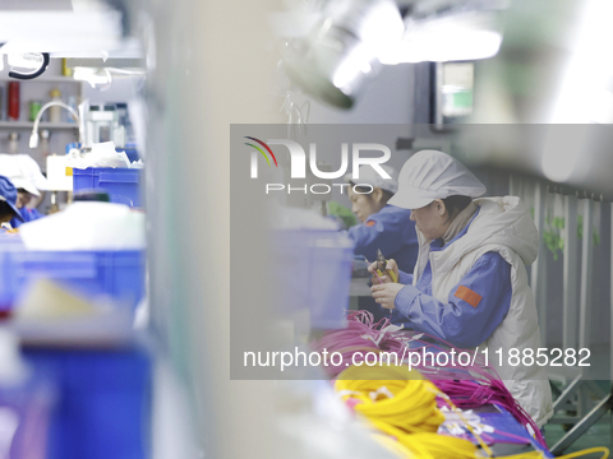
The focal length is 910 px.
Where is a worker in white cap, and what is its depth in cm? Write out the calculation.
Location: (470, 270)
Opposite edges: (419, 153), (539, 423)
Span in pixels = √((539 − 419)² + (423 − 153)²) = 295 px
Actual span ≈ 88.5 cm
Distance from the camera = focal length × actual span / span in pixels = 910 × 88.5 / 295 = 273.0 cm
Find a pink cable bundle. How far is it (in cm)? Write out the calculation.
Location: (445, 378)
Opposite edges: (327, 332), (539, 429)
Span in pixels = √((539 − 327)² + (429 − 332)²) = 233 px
Actual span ≈ 59.0 cm
Distance from the camera = focal length × actual span / span in pixels = 910 × 59.0 / 233 = 230.4 cm
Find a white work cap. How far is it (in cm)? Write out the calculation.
Location: (433, 180)
Opposite edges: (399, 185), (474, 176)
Span in pixels = √((474 − 399)² + (185 − 176)²) = 76 px
Actual span ≈ 22.9 cm
Distance from the camera = focal length × actual span / span in pixels = 910 × 22.9 / 76 = 274.2 cm
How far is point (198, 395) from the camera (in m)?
1.172
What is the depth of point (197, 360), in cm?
116.8
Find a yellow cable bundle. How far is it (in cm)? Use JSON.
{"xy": [406, 420], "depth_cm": 185.3}
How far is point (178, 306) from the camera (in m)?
1.169
